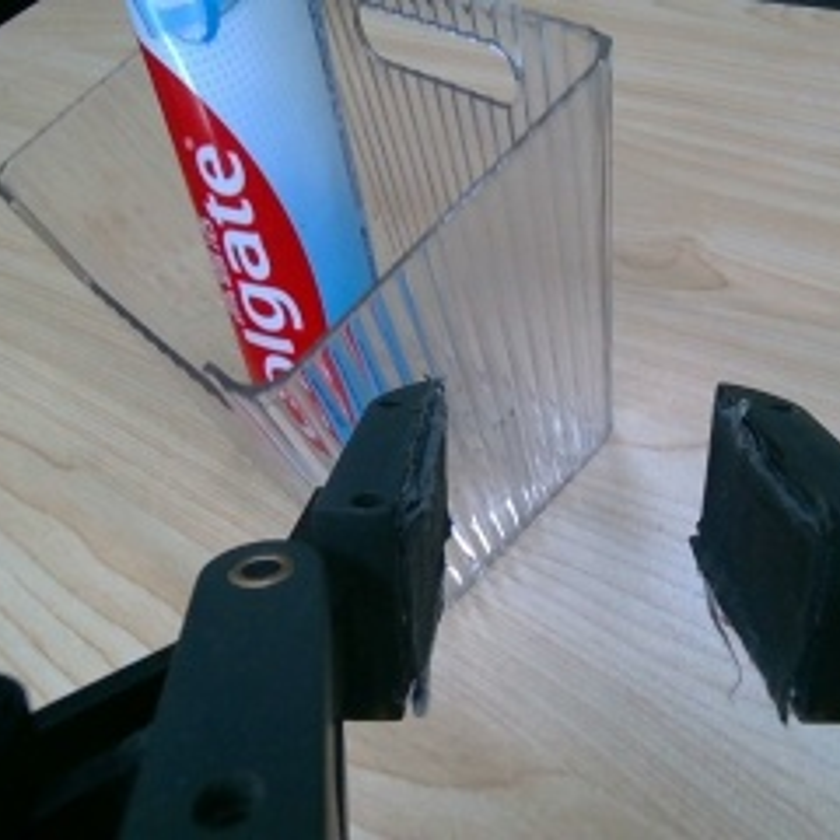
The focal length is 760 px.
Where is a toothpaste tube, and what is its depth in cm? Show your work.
Location: (232, 50)
Edge pixels: (189, 194), (342, 143)
Span in pixels = √((342 − 189)² + (194 − 143)²) = 161 px
Actual span ≈ 3.6 cm
Depth = focal length × actual span / span in pixels = 760 × 3.6 / 161 = 17.0 cm
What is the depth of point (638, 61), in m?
0.34
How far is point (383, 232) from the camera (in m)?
0.24
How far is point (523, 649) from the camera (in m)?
0.19
